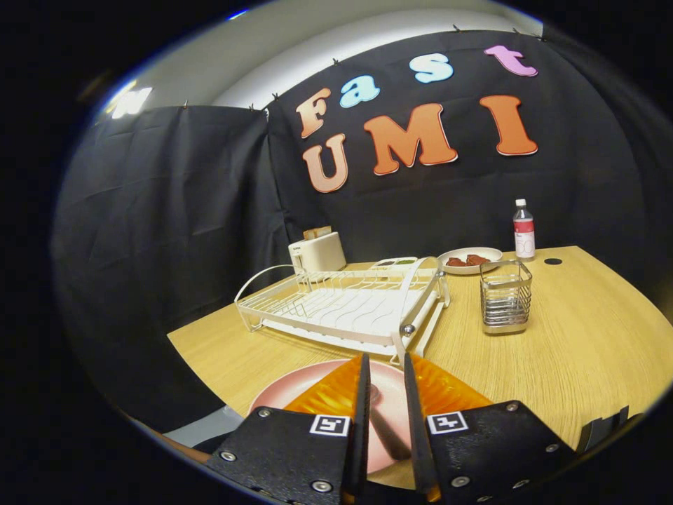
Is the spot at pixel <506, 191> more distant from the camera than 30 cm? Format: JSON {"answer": true}
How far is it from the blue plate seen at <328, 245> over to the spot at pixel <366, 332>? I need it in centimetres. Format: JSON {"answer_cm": null}
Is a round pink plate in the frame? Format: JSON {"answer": true}
